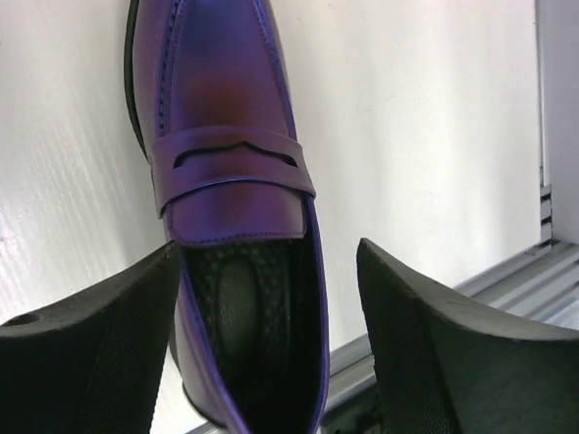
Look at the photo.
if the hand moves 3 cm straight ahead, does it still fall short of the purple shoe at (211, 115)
yes

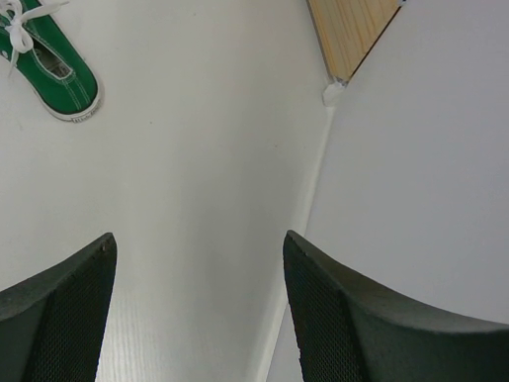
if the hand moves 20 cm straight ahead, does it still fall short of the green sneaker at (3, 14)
yes

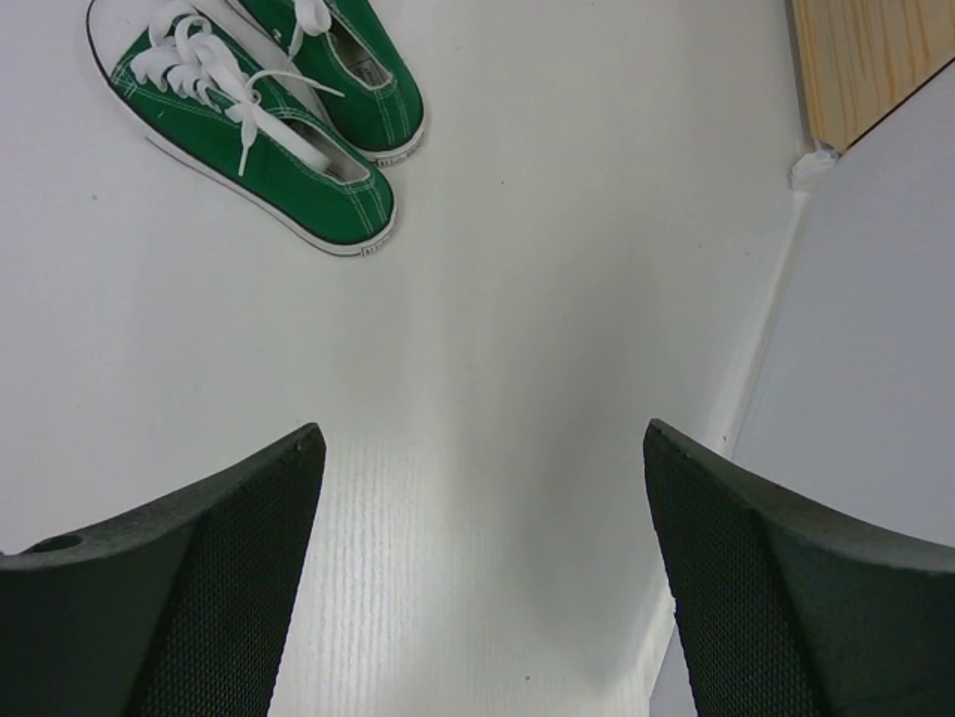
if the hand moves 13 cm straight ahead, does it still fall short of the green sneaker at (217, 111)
yes

